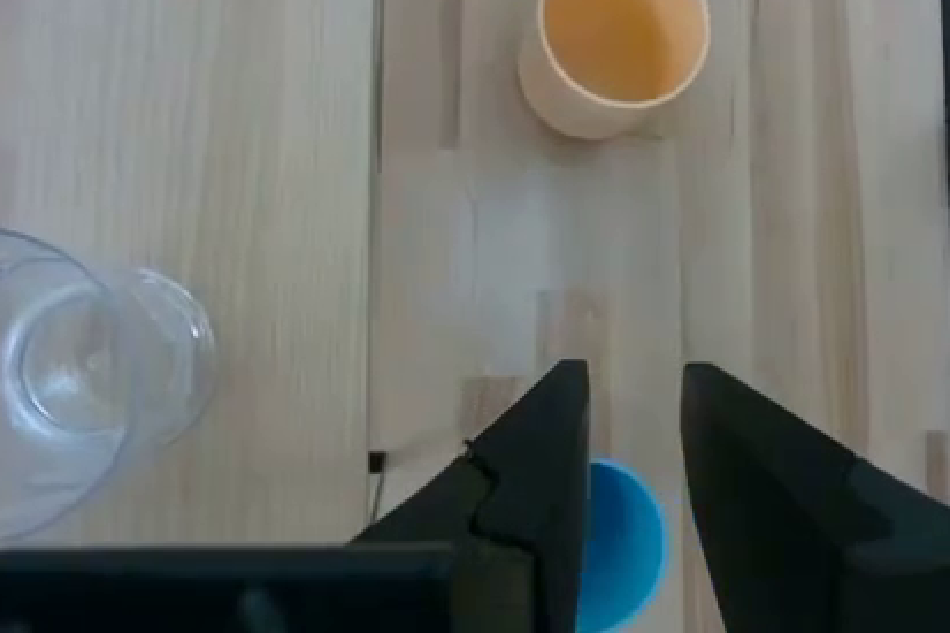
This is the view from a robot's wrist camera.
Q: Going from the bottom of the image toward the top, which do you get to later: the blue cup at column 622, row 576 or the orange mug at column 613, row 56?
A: the orange mug
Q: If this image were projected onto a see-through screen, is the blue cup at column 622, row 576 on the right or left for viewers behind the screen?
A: left
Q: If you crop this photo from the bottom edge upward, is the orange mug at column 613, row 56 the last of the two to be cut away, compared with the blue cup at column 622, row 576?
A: yes
